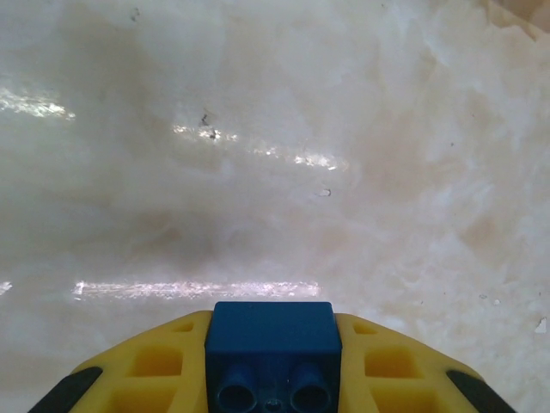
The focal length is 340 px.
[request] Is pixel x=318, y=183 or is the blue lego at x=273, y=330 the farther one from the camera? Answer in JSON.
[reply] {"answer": "pixel x=318, y=183"}
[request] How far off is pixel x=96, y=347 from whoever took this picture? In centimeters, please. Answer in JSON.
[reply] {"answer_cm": 12.3}
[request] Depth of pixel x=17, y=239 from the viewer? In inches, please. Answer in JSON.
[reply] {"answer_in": 4.1}
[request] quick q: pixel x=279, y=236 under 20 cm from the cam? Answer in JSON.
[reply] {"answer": true}
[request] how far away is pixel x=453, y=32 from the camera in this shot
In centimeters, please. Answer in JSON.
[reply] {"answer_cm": 14.6}
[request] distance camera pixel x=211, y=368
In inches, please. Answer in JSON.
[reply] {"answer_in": 2.8}
